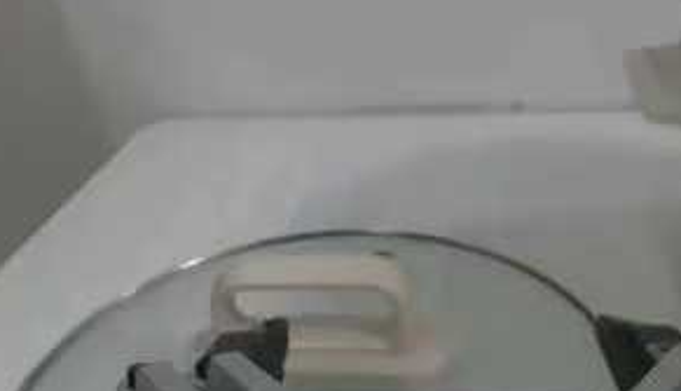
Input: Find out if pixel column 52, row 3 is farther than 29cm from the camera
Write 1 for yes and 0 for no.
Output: 1
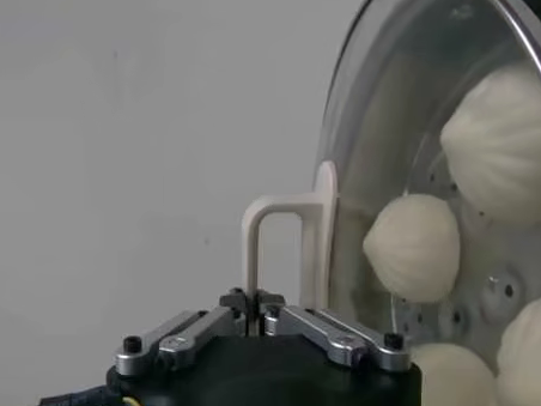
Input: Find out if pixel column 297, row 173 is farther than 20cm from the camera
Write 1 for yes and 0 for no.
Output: 1
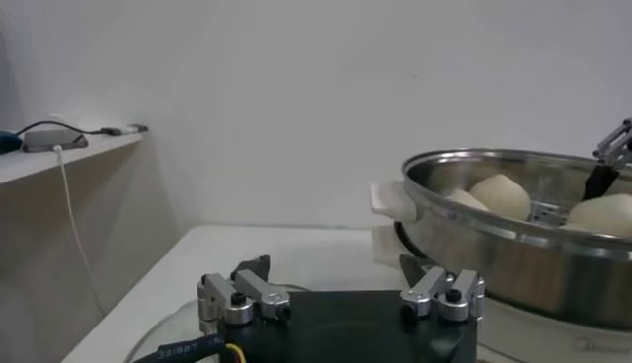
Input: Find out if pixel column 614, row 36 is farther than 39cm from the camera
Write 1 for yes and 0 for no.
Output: 1
